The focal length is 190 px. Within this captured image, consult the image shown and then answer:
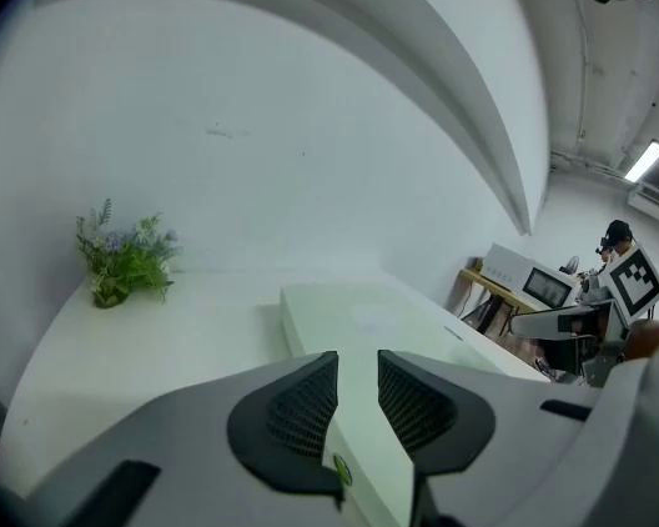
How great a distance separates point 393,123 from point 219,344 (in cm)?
65.2

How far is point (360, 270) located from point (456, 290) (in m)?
1.128

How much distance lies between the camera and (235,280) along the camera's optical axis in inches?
15.24

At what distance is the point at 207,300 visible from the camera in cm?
30.8

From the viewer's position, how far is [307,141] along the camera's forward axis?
375 millimetres

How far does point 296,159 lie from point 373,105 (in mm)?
265

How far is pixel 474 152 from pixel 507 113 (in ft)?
0.879

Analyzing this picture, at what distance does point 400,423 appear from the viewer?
0.258ft

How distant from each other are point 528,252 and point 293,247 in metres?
4.927

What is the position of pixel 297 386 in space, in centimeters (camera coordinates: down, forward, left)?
(5.6, 7.8, 1.6)

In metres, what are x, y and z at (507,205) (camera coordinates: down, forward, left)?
(-0.558, 1.293, -1.697)

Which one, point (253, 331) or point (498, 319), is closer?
point (253, 331)

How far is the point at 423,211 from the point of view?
669mm

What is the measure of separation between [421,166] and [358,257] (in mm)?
395

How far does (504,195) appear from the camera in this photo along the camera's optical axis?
1161 millimetres

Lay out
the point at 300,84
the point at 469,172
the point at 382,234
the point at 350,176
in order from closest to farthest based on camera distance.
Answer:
the point at 300,84, the point at 350,176, the point at 382,234, the point at 469,172

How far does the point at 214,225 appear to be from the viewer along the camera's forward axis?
35.9cm

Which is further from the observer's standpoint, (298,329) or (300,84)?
(300,84)

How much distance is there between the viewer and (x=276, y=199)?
40.0cm

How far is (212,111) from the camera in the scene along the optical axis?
266 mm

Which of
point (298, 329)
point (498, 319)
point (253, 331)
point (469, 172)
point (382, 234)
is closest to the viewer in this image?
point (298, 329)

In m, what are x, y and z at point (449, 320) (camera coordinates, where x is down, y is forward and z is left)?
(0.149, 0.409, -0.301)
